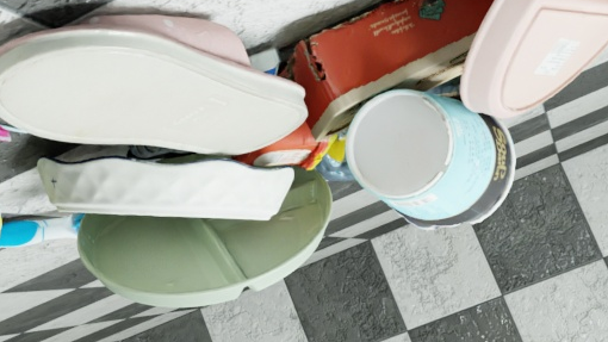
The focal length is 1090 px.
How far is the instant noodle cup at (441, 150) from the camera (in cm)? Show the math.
Edges: (346, 157), (515, 157)
Real size: about 12.5 cm
Size in the image = 515 - 346 = 169 px
Distance = focal length * real size / size in the image = 1090 * 12.5 / 169 = 80.6 cm
